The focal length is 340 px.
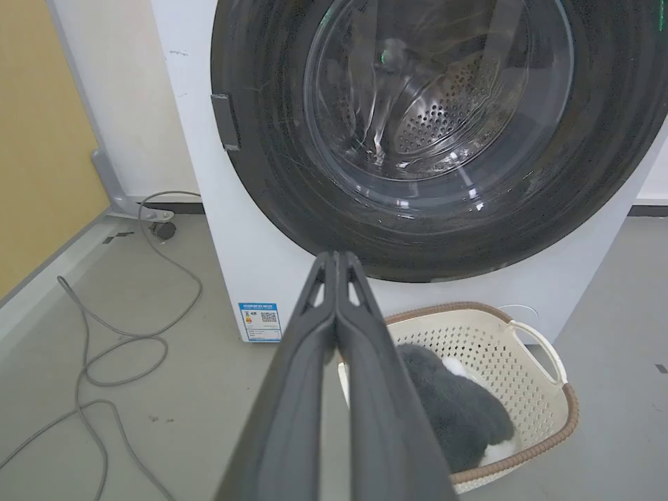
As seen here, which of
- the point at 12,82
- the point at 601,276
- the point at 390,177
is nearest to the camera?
the point at 390,177

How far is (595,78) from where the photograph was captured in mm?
348

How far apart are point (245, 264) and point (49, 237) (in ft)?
2.163

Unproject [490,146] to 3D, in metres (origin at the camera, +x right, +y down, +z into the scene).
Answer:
(0.215, -0.144, 0.461)

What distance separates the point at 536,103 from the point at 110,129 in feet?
3.656

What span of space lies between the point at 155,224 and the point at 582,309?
46.87 inches

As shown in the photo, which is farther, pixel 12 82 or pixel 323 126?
pixel 12 82

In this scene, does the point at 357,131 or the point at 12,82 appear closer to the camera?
the point at 357,131

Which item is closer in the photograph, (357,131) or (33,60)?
(357,131)

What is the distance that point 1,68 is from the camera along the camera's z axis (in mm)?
704

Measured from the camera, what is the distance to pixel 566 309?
601 mm

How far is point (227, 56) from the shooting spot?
352 mm

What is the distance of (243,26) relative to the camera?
33.7 centimetres

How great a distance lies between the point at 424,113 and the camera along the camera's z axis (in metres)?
0.456

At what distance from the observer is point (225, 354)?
725 millimetres

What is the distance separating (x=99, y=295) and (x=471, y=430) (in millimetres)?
908

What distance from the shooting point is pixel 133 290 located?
897 millimetres

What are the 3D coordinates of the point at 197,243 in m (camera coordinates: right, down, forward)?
(-0.415, -0.021, 1.047)

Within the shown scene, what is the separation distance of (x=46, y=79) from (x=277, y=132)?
2.636ft

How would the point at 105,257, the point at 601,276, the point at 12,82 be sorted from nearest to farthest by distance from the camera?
the point at 12,82, the point at 601,276, the point at 105,257

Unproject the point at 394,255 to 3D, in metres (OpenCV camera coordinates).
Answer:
(0.087, 0.007, 0.500)

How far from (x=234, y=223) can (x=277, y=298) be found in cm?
16.8

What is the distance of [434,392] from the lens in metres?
0.503
